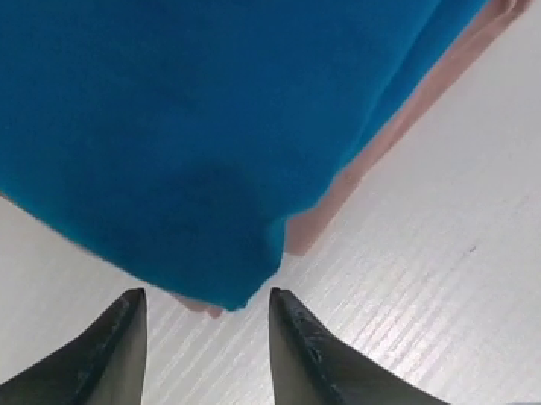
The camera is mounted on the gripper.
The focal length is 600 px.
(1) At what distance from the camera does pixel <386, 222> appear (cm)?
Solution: 16.9 cm.
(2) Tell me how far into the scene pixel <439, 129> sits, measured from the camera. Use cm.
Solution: 16.5 cm.
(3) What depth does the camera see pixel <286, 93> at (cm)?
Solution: 12.2 cm.
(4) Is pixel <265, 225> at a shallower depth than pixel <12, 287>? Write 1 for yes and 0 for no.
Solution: 1
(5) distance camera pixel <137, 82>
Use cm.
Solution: 11.5 cm.
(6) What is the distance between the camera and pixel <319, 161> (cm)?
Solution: 12.7 cm.
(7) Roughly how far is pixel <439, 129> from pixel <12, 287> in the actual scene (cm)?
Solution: 13.2 cm.
